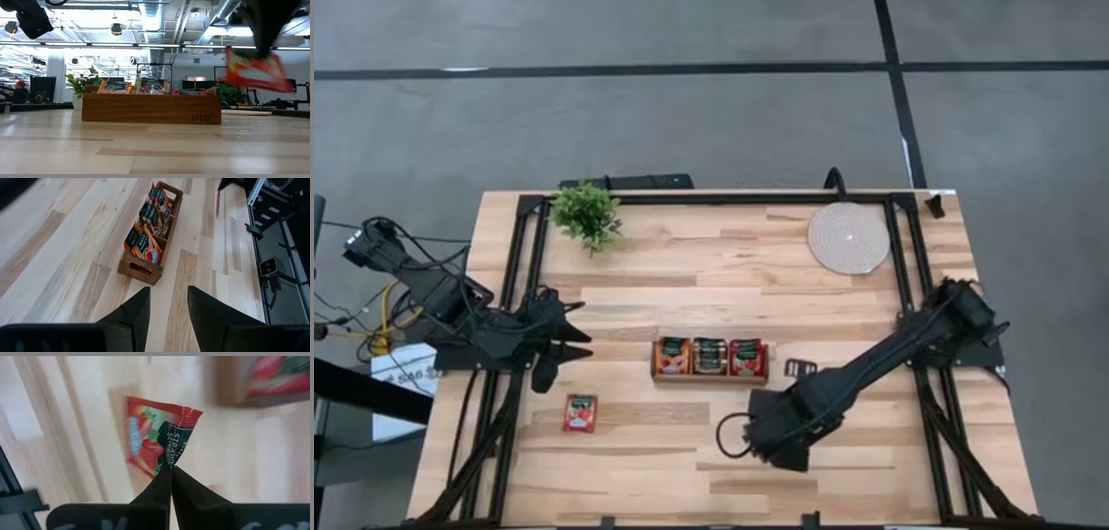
1. Check the photo: how much farther is the point at <114, 468> than the red tea sachet near <157, 435>?
Depth difference is 85 millimeters.
2. Depth estimate for the point at <299, 477>, please.
Close to 223 millimeters.
3. Which is the far one, the point at <214, 510> or the point at <188, 419>?
Farther: the point at <188, 419>
4. Work out how far the point at <256, 396> is from the camera's viewpoint.
I'd estimate 138 millimeters.
5. Depth estimate for the point at <120, 413>, please.
I'd estimate 186 millimeters.
6. The point at <188, 419> from the red tea sachet near <157, 435>, distance?
Close to 27 millimeters.
7. Tell me how far into the scene the point at <187, 482> sits, measured from the camera.
It's roughly 78 millimeters from the lens.
